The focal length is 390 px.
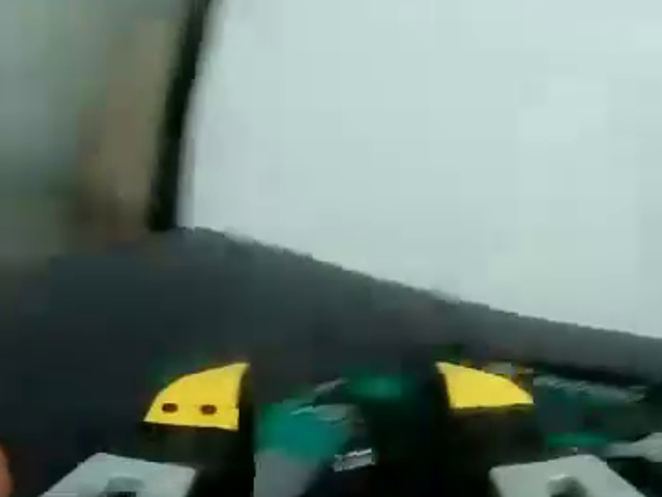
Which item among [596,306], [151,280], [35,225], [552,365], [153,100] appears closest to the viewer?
[552,365]

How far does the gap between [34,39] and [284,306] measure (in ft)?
1.664

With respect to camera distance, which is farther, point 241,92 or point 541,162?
point 241,92

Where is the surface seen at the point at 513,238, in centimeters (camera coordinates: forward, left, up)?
(58.5, -29.7, 1.0)

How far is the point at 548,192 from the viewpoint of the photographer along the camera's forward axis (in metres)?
0.554

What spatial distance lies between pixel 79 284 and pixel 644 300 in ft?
2.788

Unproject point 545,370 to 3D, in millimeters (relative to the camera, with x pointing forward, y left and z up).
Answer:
(334, -210, -129)

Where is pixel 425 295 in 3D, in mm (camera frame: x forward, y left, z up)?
(602, -149, -76)

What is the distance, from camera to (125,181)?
0.643 meters

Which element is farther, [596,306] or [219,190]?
[219,190]

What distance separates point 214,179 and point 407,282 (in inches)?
16.11

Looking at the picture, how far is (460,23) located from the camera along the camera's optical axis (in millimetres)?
541

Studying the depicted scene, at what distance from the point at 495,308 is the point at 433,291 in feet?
0.369

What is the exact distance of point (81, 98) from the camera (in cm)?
49.1

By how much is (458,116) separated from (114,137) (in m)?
0.587

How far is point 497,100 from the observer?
1.806ft

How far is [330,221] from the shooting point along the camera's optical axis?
67.1cm

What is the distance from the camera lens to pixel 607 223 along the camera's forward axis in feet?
1.740

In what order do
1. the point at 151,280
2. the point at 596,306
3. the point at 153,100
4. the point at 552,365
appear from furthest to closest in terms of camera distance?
the point at 153,100, the point at 596,306, the point at 151,280, the point at 552,365

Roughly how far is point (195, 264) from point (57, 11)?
432 mm

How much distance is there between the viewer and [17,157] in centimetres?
41.5

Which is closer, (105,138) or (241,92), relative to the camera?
(105,138)

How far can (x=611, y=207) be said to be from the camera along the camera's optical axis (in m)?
0.524
